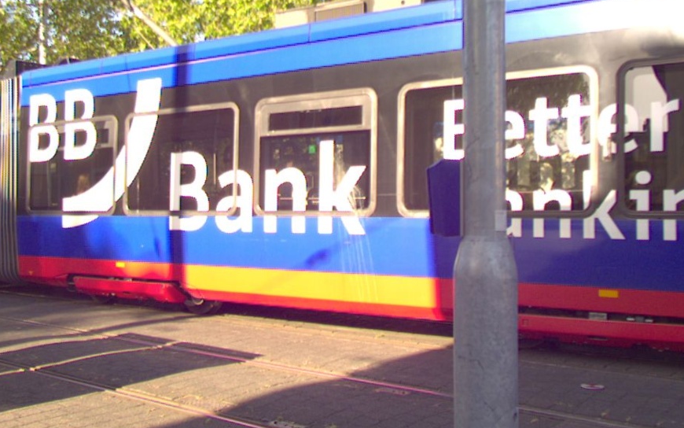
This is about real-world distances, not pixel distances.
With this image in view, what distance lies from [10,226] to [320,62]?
5.82 m

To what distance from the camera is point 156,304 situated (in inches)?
399

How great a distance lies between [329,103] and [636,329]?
11.9 feet

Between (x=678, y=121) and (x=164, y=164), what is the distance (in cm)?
562

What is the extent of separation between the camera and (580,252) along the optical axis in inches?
270

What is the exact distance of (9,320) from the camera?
30.9ft

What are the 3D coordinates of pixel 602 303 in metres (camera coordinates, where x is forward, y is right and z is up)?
(6.78, 2.16, -0.72)

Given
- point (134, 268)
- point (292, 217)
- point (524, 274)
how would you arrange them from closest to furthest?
1. point (524, 274)
2. point (292, 217)
3. point (134, 268)

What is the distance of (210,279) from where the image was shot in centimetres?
904

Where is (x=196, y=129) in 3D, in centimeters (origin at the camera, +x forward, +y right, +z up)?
(1213, -230, 129)

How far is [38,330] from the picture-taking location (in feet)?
35.4

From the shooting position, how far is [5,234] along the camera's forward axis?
1124cm

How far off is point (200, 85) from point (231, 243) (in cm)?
185

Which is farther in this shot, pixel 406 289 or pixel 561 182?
pixel 406 289

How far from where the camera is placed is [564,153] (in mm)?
6940

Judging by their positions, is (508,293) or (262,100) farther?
(262,100)

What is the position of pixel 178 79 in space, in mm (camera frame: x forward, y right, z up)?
(9291, -1984, 1585)

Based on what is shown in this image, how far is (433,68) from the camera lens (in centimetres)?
753

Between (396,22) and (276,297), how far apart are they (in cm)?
310

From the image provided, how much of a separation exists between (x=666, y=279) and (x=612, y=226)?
1.87 ft

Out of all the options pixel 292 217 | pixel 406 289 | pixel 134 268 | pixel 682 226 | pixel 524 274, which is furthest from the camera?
pixel 134 268

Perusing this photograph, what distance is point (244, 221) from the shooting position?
8699mm

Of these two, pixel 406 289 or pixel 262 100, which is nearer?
pixel 406 289
